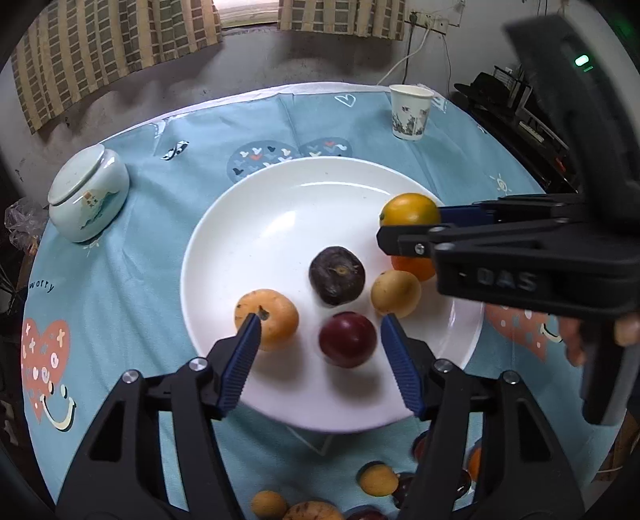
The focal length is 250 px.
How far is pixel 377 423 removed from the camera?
0.397 ft

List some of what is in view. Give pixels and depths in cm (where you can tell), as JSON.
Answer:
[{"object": "white plate", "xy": [280, 224], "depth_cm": 23.2}, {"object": "dark red plum", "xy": [347, 339], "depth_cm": 14.4}, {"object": "dark purple fruit", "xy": [337, 274], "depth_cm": 18.0}, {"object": "tan fruit", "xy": [270, 318], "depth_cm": 15.5}, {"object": "orange", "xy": [412, 267], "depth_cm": 17.8}, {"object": "pale lidded jar", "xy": [86, 200]}]

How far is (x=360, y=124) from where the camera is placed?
0.35m

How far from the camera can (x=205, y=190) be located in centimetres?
26.0

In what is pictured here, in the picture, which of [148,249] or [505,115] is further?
[505,115]

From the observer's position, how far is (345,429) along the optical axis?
119 mm

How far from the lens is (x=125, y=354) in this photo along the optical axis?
0.15 metres

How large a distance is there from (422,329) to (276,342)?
116 mm

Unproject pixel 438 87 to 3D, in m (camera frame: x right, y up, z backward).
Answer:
(0.585, 0.819, -0.907)

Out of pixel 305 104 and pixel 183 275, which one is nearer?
pixel 183 275

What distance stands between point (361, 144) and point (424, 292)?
226 millimetres

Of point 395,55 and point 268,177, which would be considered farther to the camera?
point 395,55

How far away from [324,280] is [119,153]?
1.451 feet

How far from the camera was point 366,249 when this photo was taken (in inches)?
8.76

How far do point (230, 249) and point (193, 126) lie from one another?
0.28 meters

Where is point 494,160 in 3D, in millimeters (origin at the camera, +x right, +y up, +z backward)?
(304, 162, -326)

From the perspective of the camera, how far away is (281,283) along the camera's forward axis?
201 millimetres

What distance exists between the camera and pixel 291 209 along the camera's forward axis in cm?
23.9
